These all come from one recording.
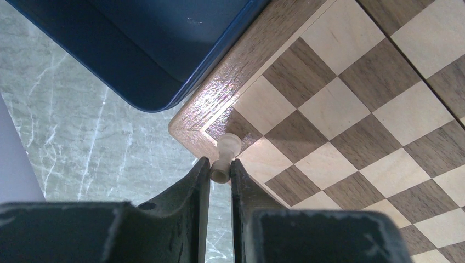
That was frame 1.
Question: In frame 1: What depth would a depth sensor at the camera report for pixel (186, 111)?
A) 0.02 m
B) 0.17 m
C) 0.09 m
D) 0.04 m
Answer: B) 0.17 m

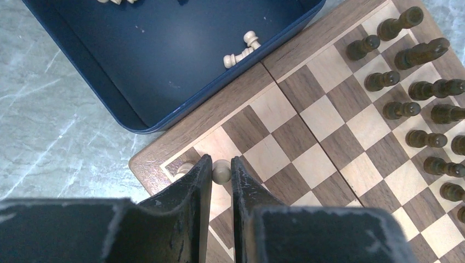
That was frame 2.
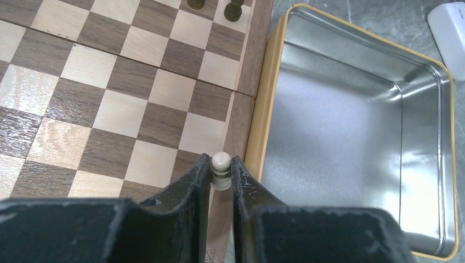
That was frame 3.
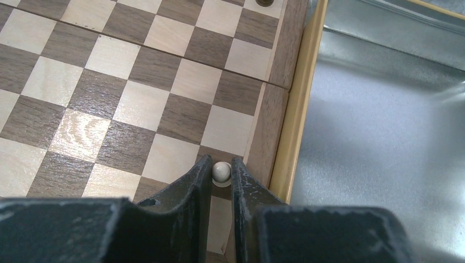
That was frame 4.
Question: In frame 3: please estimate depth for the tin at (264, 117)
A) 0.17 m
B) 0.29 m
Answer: A) 0.17 m

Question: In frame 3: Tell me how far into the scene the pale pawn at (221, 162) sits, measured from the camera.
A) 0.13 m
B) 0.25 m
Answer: A) 0.13 m

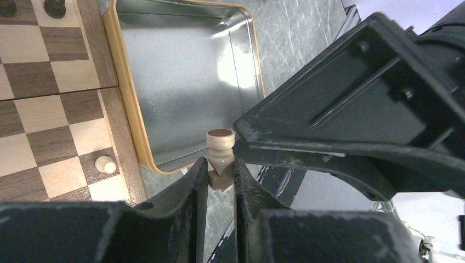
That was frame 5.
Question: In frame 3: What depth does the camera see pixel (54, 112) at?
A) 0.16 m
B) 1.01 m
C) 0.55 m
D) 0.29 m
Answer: A) 0.16 m

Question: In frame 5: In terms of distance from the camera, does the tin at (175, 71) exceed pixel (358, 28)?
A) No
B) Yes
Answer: B) Yes

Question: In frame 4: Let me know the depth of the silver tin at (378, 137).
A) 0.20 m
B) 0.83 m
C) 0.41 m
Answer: A) 0.20 m

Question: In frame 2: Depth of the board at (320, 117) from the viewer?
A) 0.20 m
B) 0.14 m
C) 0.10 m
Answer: A) 0.20 m

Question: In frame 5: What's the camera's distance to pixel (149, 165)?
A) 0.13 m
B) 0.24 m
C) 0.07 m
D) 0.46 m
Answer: B) 0.24 m

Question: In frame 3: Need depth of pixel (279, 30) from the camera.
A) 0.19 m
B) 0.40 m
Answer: A) 0.19 m

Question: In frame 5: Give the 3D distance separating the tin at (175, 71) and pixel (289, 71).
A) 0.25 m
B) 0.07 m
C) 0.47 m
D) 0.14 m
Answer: A) 0.25 m

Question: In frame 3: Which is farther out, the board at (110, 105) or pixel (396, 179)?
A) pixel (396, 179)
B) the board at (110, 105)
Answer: A) pixel (396, 179)

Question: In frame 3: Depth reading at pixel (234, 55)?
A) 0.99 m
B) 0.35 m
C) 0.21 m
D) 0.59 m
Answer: C) 0.21 m

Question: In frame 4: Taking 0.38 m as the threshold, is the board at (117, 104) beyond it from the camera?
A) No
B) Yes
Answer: A) No

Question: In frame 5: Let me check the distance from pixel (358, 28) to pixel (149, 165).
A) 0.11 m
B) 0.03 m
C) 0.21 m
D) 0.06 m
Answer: C) 0.21 m

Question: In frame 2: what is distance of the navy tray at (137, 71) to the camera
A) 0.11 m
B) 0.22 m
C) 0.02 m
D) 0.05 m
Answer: B) 0.22 m

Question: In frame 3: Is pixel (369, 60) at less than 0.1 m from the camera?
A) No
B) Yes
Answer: A) No

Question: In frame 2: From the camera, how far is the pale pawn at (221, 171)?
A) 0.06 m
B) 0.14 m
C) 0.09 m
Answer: B) 0.14 m

